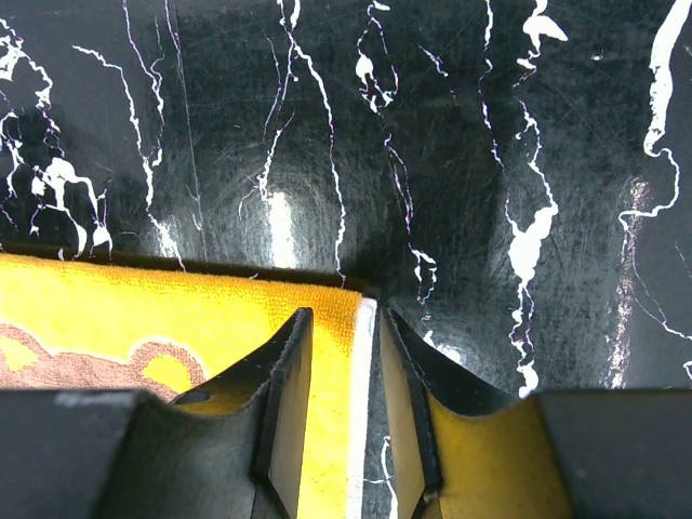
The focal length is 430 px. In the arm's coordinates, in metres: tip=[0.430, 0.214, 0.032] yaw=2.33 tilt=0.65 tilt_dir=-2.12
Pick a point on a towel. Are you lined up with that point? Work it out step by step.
Towel: pixel (82, 324)
Where the gripper would land, going straight down: (350, 310)
Gap right in the picture ~ -0.118 m
Gap up in the picture ~ -0.014 m
Picture right, in the arm's axes = (cos(yaw), sin(yaw)) = (cos(2.33), sin(2.33)) = (-0.688, 0.725)
Picture up, in the arm's axes = (-sin(yaw), cos(yaw)) = (-0.725, -0.688)
Move = gap right * picture right + gap up * picture up = -0.118 * (-0.688, 0.725) + (-0.014) * (-0.725, -0.688) = (0.091, -0.076) m
New position = tip + move = (0.430, 0.214) + (0.091, -0.076) = (0.521, 0.138) m
Distance to move = sqrt(0.091**2 + (-0.076)**2) = 0.119 m
Lined up (within 0.02 m)? 0.119 >= 0.02, so no
